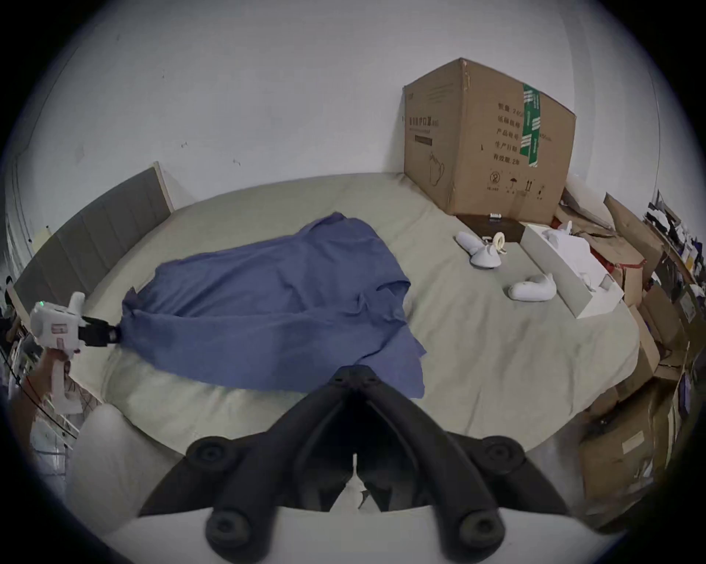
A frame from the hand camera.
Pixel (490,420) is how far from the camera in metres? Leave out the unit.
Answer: 0.175
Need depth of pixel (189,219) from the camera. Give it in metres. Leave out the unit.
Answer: 0.772
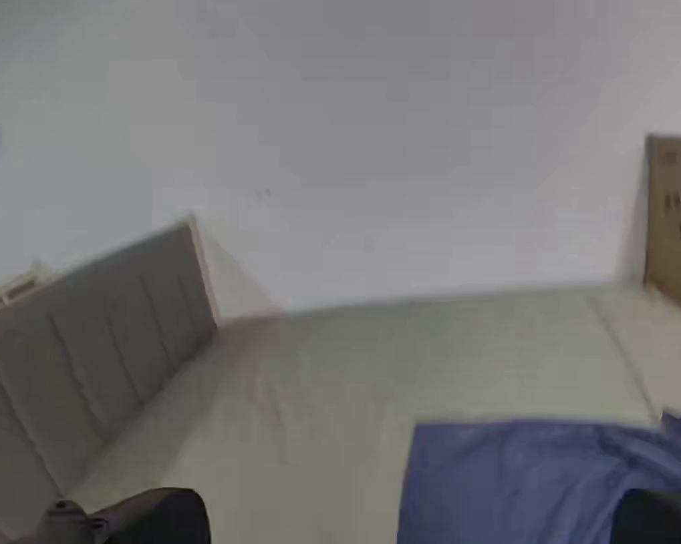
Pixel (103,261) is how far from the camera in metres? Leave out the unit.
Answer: 0.796
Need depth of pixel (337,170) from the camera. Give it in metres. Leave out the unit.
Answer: 1.137
